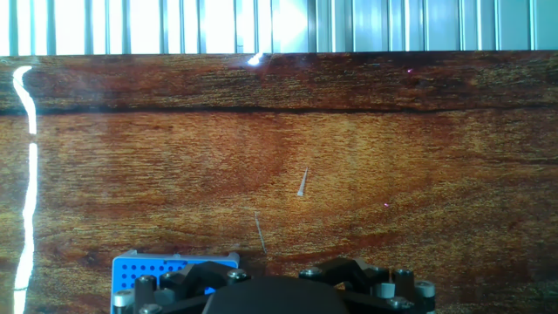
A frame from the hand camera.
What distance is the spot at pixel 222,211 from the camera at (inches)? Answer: around 17 inches
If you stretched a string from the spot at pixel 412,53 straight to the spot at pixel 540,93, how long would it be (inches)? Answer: around 6 inches
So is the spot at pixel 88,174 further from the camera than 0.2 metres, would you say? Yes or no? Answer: yes
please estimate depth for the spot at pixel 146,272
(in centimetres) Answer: around 39 centimetres
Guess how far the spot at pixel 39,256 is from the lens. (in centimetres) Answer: around 42 centimetres
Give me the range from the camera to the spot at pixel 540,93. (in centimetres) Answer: around 43 centimetres
